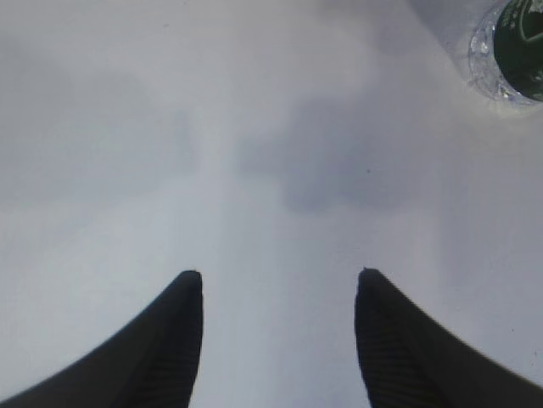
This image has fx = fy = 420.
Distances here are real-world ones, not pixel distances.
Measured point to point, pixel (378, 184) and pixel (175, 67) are 5 inches apart.
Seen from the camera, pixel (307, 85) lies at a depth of 9 inches.
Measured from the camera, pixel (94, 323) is 9 inches away.
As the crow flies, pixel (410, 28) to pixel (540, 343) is 8 inches.
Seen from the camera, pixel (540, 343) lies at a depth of 10 inches.
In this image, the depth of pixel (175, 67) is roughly 9 inches.
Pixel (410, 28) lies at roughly 10 inches from the camera.
